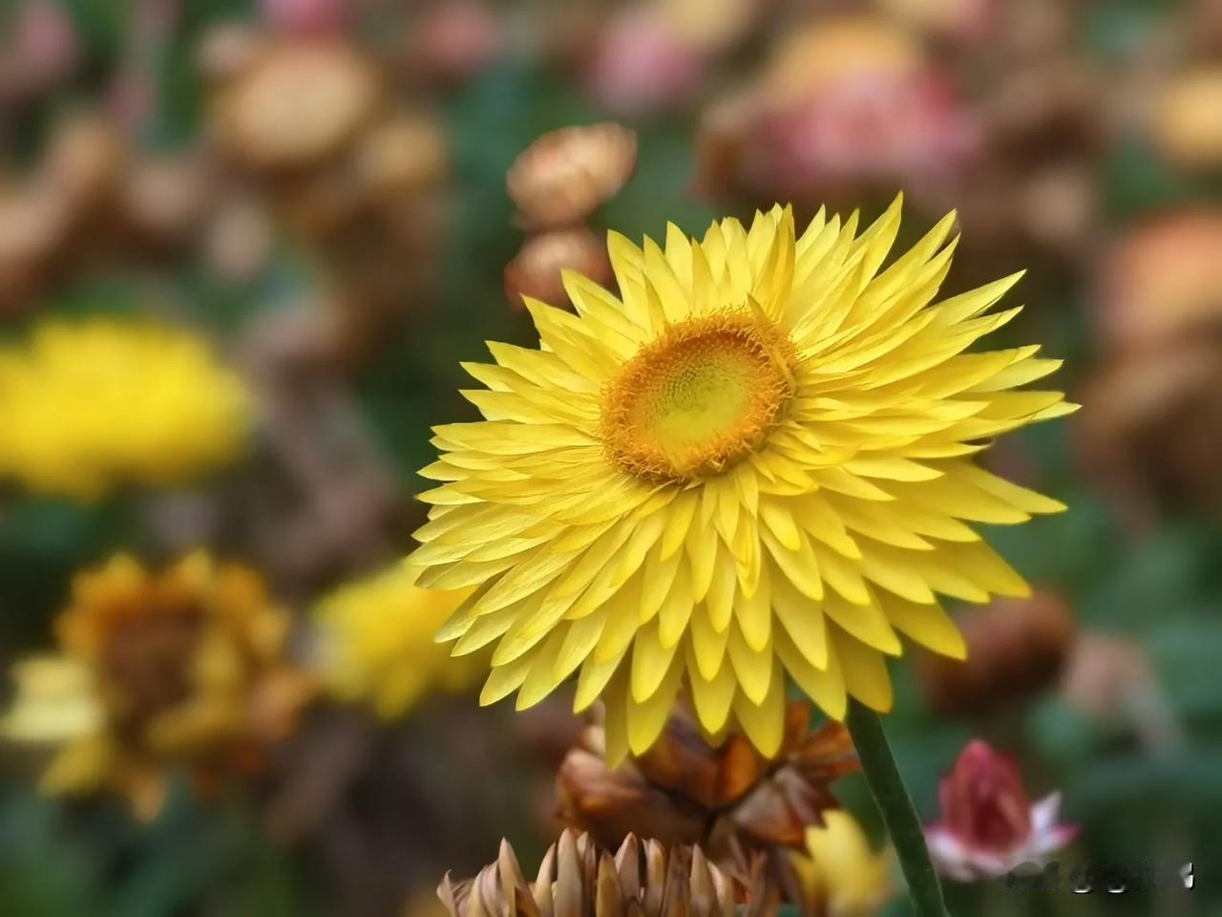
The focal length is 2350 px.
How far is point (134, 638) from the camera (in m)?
0.386
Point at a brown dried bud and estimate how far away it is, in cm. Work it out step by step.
Position in the image: (707, 786)
Endpoints: (561, 799), (856, 767)
Size in the image = √((856 − 561)² + (799 − 767)²) = 297 px
True size ≈ 3.1 cm
Depth = focal length × true size / size in the image = 2350 × 3.1 / 297 = 24.5 cm
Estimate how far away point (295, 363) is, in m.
0.572
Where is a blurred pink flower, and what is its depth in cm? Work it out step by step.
Position in the image: (868, 132)
Endpoints: (760, 147), (973, 120)
Size in the image = √((973 − 760)² + (147 − 120)²) = 215 px
True size ≈ 4.3 cm
Depth = focal length × true size / size in the image = 2350 × 4.3 / 215 = 47.0 cm
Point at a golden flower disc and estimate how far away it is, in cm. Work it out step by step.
Position in the image: (698, 397)
Endpoints: (610, 454), (789, 339)
Size in the image = √((789 − 610)² + (454 − 339)²) = 213 px
True size ≈ 2.1 cm
Depth = focal length × true size / size in the image = 2350 × 2.1 / 213 = 23.2 cm
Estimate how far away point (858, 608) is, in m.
0.213
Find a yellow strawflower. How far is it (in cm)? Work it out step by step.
Position in the image: (733, 479)
Endpoints: (440, 634), (1031, 346)
Size in the image = √((1031 − 440)² + (634 − 346)²) = 657 px
True size ≈ 6.3 cm
Depth = focal length × true size / size in the image = 2350 × 6.3 / 657 = 22.5 cm
